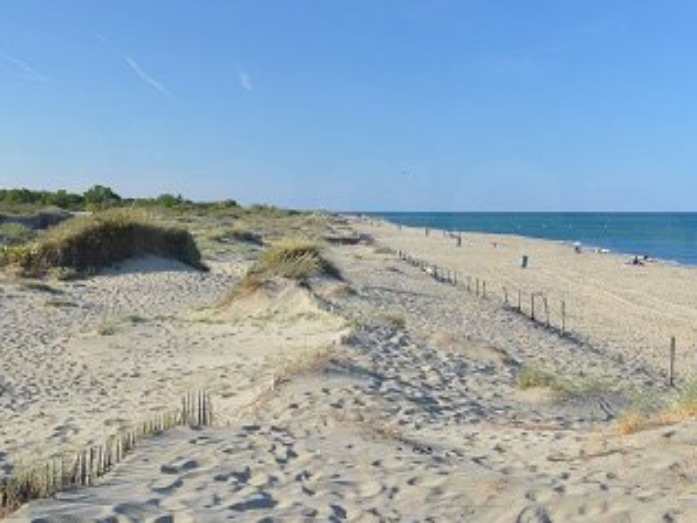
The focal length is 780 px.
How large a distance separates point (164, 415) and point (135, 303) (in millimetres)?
13299

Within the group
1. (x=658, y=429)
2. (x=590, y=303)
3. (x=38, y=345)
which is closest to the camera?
(x=658, y=429)

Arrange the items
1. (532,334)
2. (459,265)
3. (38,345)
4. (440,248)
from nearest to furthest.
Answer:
(38,345)
(532,334)
(459,265)
(440,248)

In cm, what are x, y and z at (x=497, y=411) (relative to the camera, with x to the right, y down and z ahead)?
(226, 226, 1169)

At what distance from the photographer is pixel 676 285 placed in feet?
128

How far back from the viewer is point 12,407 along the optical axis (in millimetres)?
11899

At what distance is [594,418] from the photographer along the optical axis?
11.2 meters

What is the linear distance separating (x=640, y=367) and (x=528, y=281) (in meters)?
22.6

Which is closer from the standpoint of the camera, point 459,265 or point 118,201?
point 459,265

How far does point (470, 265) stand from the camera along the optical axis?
48624 mm

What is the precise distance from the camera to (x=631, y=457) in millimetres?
7729

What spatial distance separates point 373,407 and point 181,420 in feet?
8.33

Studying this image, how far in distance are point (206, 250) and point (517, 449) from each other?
33.4 m

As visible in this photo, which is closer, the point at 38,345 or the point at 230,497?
the point at 230,497

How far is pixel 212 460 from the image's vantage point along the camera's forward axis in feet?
26.7

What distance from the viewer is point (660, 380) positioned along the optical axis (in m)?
16.2

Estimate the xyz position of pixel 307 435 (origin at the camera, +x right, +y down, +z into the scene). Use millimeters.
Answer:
(-435, 1984, 9174)

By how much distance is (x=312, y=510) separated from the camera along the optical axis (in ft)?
22.3

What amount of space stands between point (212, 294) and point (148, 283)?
7.67 ft

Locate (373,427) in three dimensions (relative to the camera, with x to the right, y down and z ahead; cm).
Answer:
(33, 199, 957)

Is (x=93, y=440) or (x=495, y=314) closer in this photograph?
(x=93, y=440)

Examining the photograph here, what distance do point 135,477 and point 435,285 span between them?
24085 millimetres

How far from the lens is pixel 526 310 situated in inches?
1142
